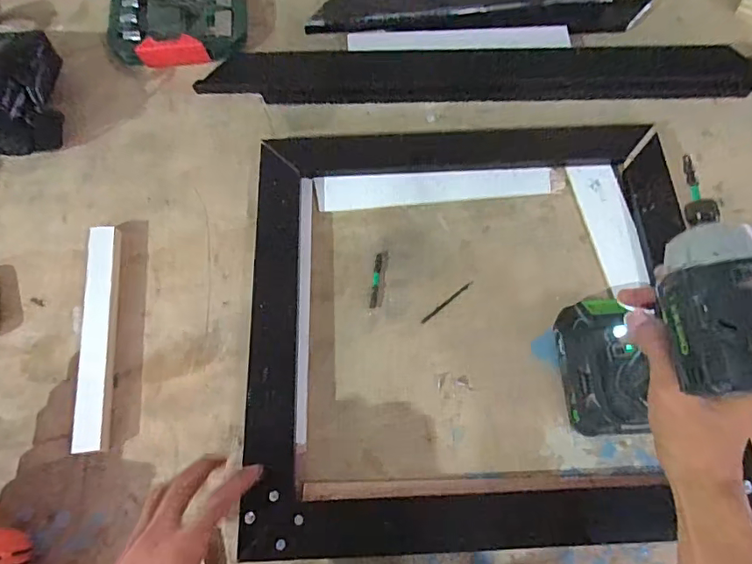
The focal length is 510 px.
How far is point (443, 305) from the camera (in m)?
0.524
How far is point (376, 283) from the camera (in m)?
0.532
